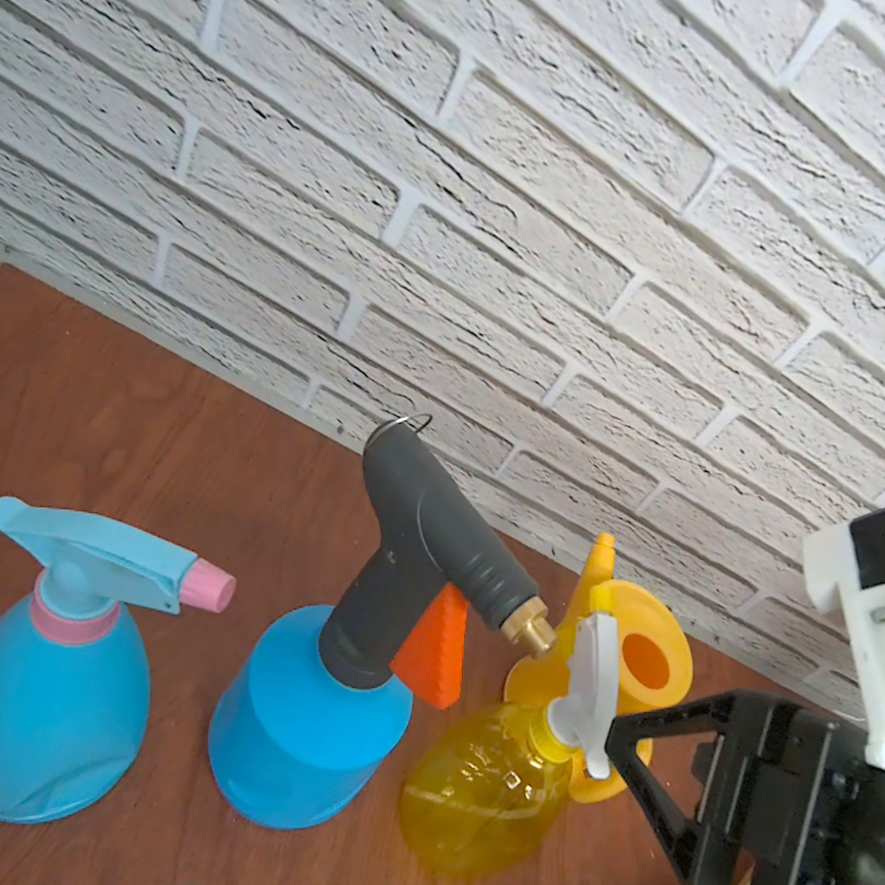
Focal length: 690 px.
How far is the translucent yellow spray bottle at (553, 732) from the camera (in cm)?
44.6
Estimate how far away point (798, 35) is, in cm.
41.8
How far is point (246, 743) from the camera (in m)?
0.36
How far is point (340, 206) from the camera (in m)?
0.52
